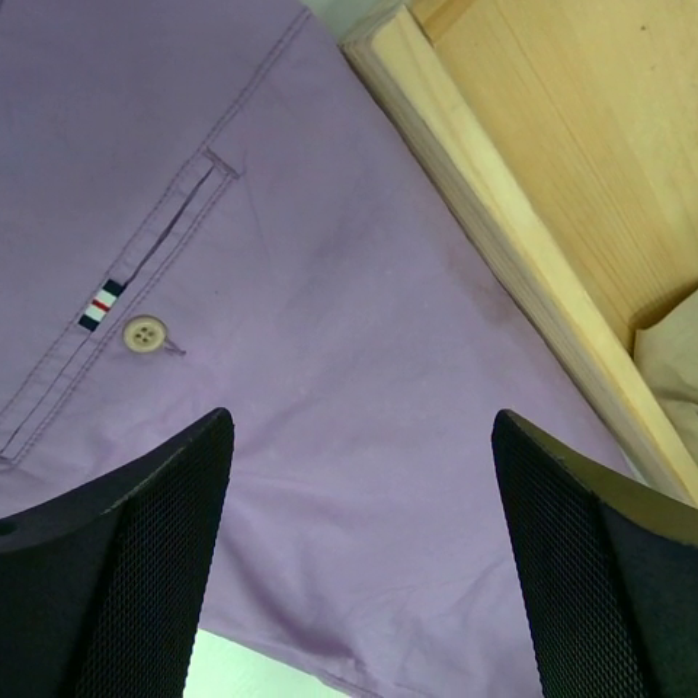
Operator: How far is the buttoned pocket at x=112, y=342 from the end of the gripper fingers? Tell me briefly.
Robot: 11.3 centimeters in a straight line.
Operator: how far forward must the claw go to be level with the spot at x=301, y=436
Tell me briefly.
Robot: 5.4 centimeters from the fingertips.
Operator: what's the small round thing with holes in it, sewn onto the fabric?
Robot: it's a button.
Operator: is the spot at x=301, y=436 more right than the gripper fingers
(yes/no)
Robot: No.
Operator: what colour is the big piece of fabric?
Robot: light purple
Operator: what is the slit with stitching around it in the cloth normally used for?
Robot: holding small personal items
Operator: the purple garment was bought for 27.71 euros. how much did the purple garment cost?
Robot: the purple garment cost 27.71 euros.
